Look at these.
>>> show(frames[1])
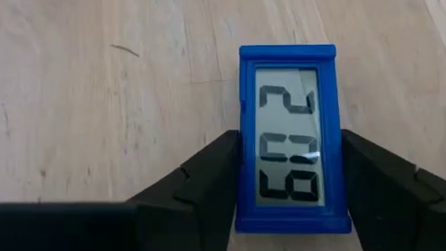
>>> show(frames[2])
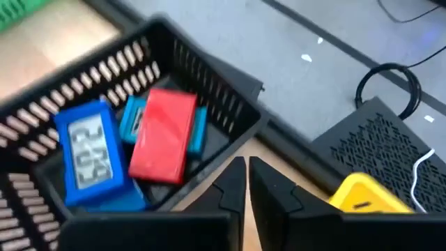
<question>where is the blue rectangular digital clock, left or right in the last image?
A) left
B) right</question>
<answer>A</answer>
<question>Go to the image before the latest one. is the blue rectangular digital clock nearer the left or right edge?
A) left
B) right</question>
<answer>B</answer>
